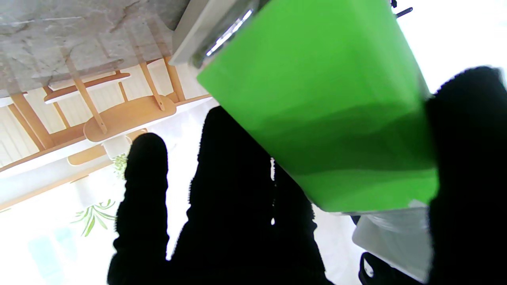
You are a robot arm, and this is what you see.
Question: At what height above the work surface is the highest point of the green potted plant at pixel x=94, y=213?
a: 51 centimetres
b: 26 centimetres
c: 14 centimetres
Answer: b: 26 centimetres

